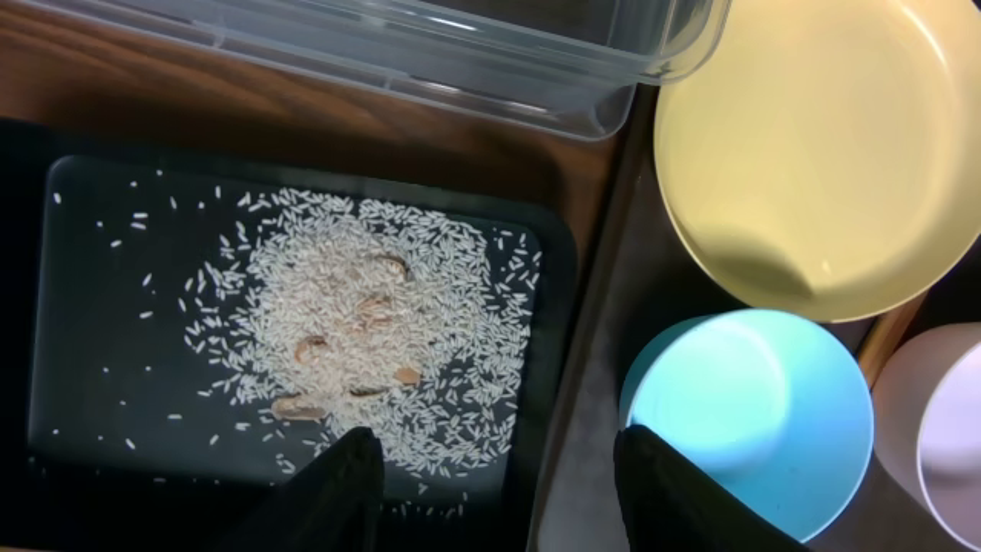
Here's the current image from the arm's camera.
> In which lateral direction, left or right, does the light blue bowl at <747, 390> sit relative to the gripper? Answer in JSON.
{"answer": "right"}
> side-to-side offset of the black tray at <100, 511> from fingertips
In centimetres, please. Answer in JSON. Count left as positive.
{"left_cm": 20.2}
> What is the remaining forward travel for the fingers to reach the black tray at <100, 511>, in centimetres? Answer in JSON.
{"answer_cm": 10.3}
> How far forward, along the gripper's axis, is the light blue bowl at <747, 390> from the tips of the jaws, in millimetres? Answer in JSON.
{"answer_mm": 147}
